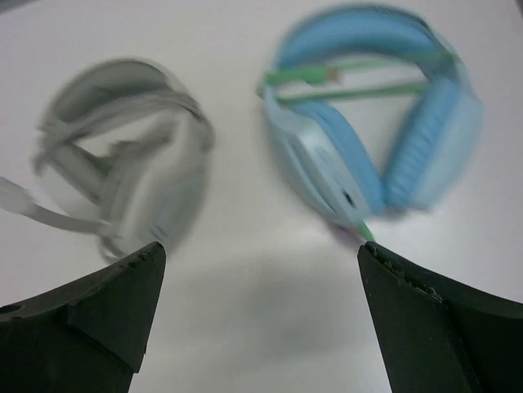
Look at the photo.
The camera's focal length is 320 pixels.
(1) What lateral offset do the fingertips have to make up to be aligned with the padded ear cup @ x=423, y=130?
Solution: Best guess: 124 mm to the right.
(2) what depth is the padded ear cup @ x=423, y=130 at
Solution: Approximately 243 mm.
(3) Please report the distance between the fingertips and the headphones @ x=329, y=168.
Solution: About 126 mm.
